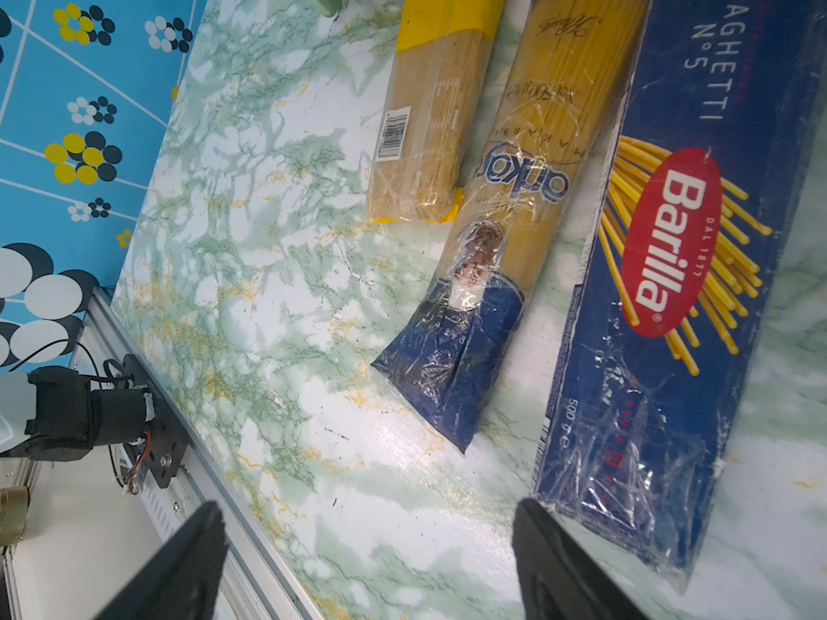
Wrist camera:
Prompt: Viewing this photo the right way up, on which side of the dark blue Barilla spaghetti pack does the barcode appear: right or left?
Response: left

Prompt: In an unmirrored copy of the camera image, which side of the barcode would the dark blue Barilla spaghetti pack appear on: left or right?
Response: right

Prompt: If I tell someone to run a cable straight from the camera to one object, which needs more cable, the dark blue Barilla spaghetti pack or the barcode?
Response: the barcode

